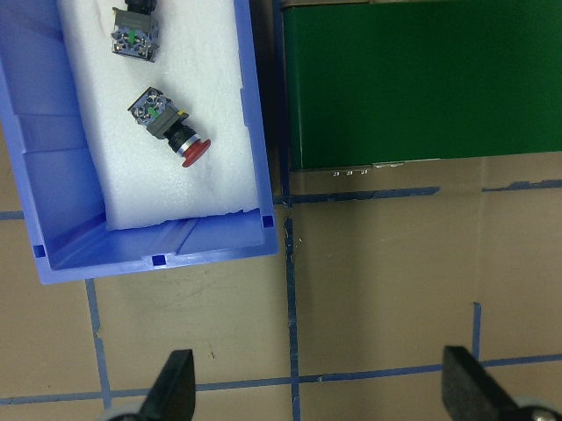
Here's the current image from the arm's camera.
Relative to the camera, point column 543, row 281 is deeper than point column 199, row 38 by 0.113 m.
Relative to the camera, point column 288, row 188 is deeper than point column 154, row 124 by 0.083 m.
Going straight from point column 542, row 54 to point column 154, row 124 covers 0.385 m.
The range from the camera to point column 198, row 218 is 0.447 m.
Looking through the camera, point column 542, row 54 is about 0.398 m away.
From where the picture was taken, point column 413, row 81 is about 0.393 m away.
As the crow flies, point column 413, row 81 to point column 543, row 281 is 0.330 m.
